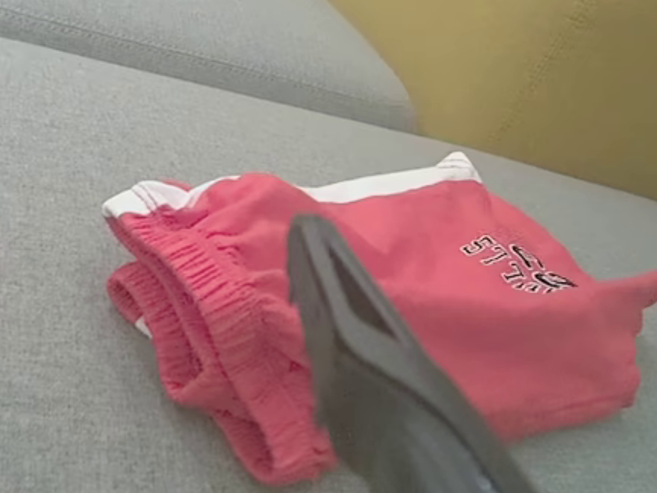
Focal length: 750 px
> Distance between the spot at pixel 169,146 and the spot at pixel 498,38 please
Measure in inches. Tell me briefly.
My estimate is 19.8 inches.
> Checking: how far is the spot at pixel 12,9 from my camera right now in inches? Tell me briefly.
22.9 inches from the camera.
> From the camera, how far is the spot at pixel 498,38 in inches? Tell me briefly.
It's 31.7 inches away.
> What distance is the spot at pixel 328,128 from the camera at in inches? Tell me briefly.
I'd say 20.8 inches.
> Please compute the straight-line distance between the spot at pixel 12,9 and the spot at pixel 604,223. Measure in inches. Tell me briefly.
My estimate is 19.6 inches.
